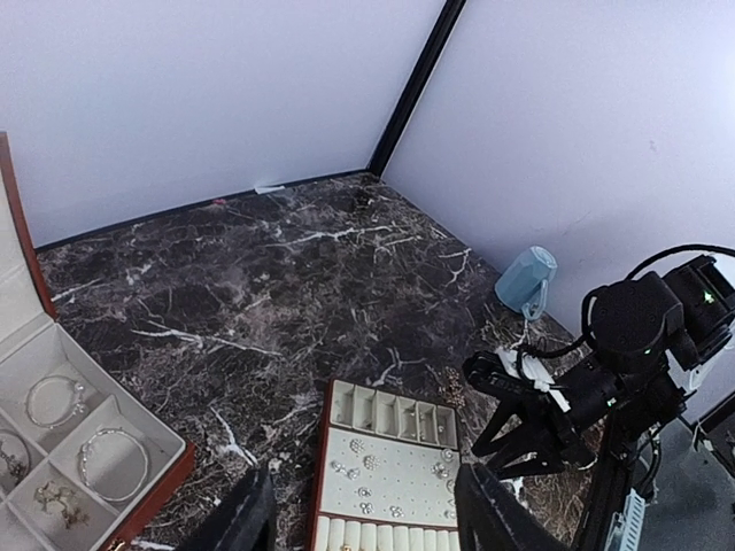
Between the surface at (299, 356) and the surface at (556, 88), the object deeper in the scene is the surface at (556, 88).
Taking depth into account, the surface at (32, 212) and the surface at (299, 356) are 38.8 cm apart.
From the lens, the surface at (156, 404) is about 32.9 cm away.
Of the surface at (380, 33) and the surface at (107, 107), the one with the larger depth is the surface at (380, 33).
